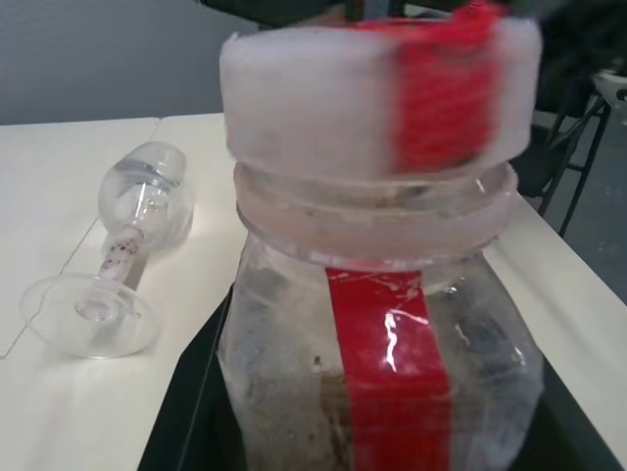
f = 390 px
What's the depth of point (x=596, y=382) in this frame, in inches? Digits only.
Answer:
9.0
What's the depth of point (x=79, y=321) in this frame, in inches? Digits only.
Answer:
10.2
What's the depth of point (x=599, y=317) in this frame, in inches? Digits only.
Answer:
10.5
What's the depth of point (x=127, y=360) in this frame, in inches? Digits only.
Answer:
9.5
